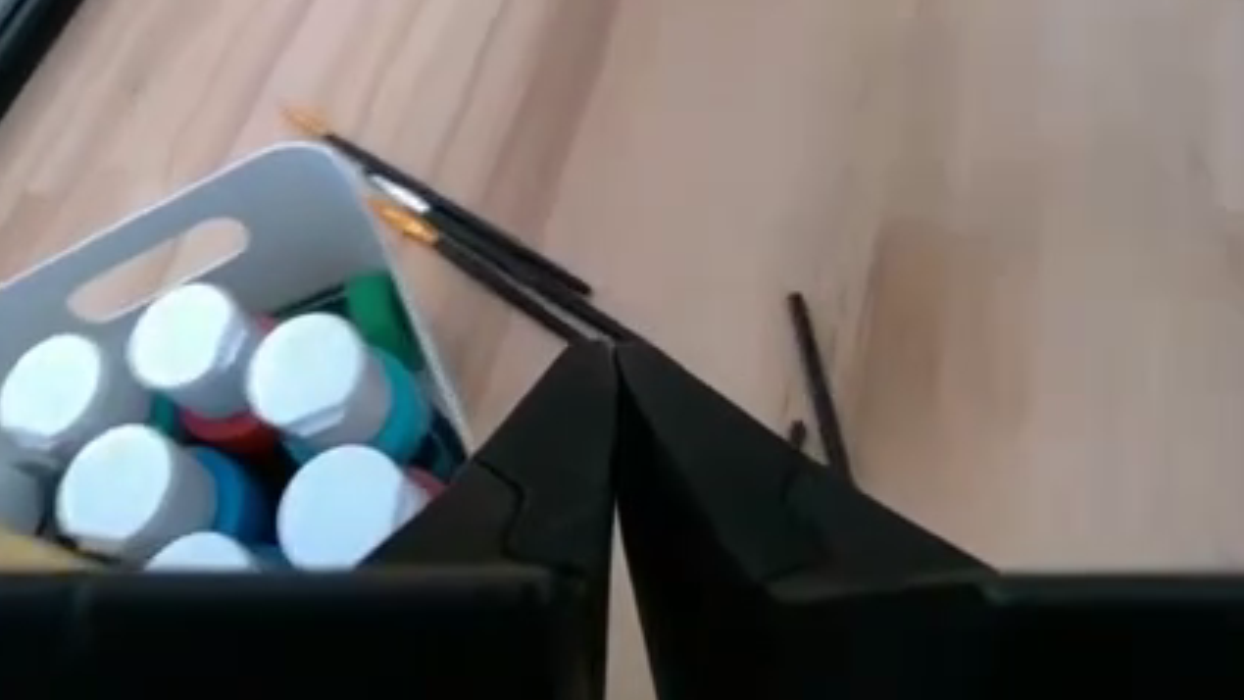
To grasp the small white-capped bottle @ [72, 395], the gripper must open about 1.0 in.
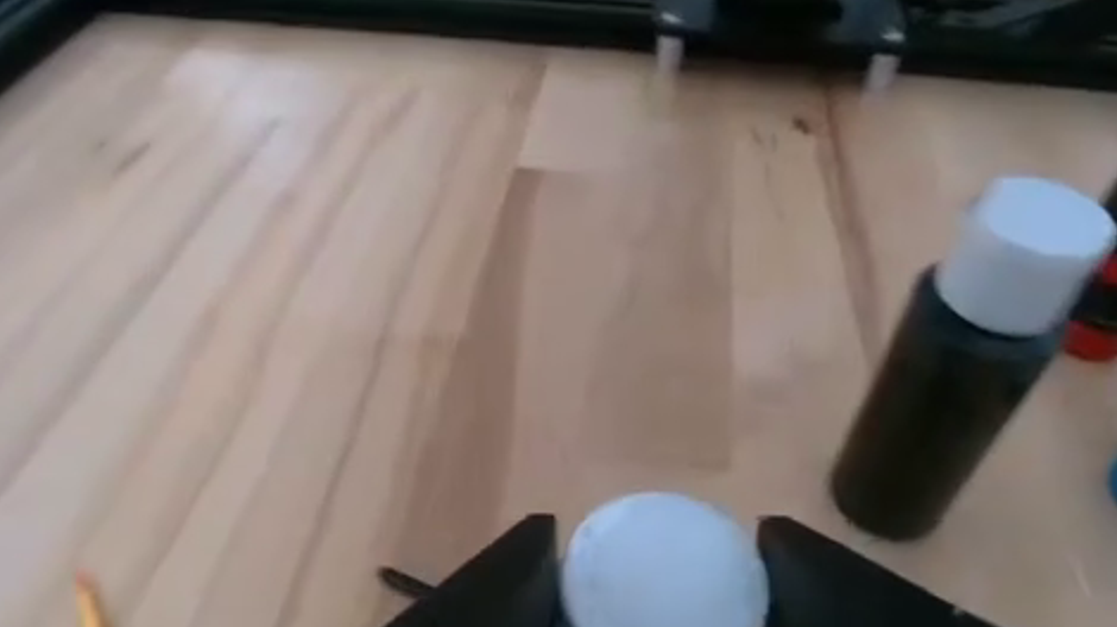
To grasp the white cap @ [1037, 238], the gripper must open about 1.0 in.
